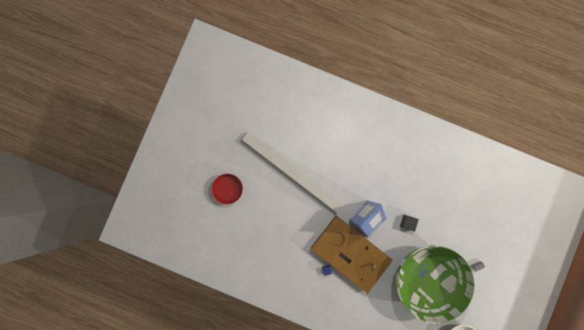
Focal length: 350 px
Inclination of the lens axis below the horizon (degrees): 88
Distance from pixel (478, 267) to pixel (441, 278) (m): 0.089
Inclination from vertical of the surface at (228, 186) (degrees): 90
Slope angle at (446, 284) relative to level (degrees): 37
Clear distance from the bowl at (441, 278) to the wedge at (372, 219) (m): 0.086
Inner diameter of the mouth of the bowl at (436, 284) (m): 0.162
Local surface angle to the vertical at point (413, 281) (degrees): 90
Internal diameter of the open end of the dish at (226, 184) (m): 0.068
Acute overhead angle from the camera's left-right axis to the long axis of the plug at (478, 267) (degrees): 24
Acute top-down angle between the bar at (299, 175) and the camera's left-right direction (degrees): 38
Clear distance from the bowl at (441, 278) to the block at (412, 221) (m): 0.035
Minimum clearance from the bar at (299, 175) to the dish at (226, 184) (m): 0.075
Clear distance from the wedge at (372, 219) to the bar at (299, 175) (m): 0.035
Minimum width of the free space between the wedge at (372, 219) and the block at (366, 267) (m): 0.006
